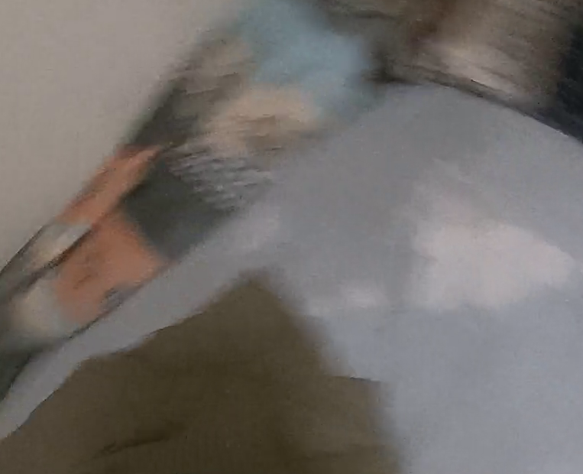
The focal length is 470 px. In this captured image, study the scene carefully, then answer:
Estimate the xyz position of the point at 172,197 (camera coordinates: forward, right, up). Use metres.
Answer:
(0.668, -0.170, 0.062)

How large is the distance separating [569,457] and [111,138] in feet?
3.680

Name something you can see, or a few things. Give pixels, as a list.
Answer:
- jacket [198, 449]

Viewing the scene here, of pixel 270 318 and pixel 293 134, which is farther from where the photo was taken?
pixel 293 134

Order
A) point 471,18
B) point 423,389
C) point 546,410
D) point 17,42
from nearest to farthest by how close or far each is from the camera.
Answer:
point 546,410
point 423,389
point 471,18
point 17,42

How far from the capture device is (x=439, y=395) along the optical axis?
0.285 metres

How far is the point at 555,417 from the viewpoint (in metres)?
0.227

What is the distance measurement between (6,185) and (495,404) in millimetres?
1162

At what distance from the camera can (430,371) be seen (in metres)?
0.303

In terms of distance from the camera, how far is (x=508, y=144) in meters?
0.465

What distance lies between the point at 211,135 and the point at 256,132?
7.0 cm

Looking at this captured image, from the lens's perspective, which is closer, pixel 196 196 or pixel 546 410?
pixel 546 410

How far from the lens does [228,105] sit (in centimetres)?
69.8

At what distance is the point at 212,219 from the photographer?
0.679 meters

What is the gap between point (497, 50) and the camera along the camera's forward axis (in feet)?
1.853

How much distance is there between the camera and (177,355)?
28.9cm

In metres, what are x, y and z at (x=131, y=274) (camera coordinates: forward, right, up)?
(0.662, -0.234, -0.049)

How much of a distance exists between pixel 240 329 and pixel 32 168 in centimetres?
99.5
